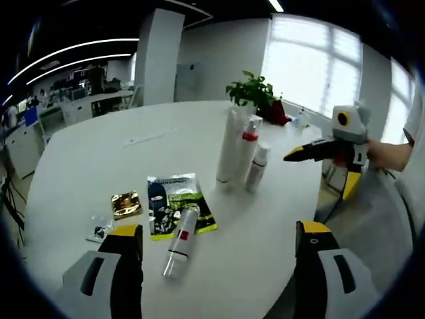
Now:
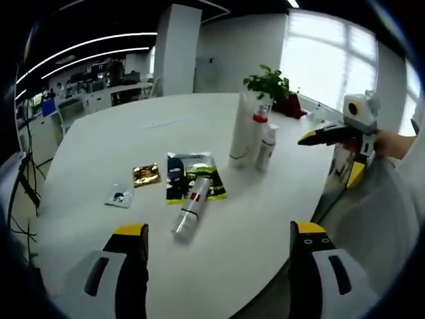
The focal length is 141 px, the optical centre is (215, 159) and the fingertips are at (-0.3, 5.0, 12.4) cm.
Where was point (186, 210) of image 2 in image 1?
[174, 251]
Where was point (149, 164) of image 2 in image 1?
[128, 191]
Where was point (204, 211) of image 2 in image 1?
[194, 247]
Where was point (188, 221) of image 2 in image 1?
[177, 263]
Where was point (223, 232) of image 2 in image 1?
[217, 268]
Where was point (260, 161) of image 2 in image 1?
[250, 183]
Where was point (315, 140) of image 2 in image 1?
[302, 155]
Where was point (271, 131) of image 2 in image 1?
[262, 151]
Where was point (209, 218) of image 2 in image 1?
[200, 255]
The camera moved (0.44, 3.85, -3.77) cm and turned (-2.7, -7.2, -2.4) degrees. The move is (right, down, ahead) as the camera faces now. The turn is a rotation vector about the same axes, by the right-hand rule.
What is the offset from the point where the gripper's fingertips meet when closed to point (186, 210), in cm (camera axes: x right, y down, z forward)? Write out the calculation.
Same point in image 1: (174, 251)
Lens distortion: too large to triangulate
Estimated depth ≈ 20.6 cm
Right of the camera ≈ -4.5 cm
Down from the camera ≈ 8.0 cm
From the fingertips = (right, down, depth) − fingertips = (-4.5, 8.0, 20.6) − (-0.3, 5.0, 12.4) = (-4.2, 3.0, 8.2) cm
Would the fingertips close on that exact spot? no
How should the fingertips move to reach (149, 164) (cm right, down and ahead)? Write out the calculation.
Same point in image 1: (128, 191)
Lens distortion: too large to triangulate
Estimated depth ≈ 32.8 cm
Right of the camera ≈ -16.6 cm
Down from the camera ≈ 1.3 cm
From the fingertips = (right, down, depth) − fingertips = (-16.6, 1.3, 32.8) − (-0.3, 5.0, 12.4) = (-16.3, -3.7, 20.4) cm
Would the fingertips close on that exact spot? no
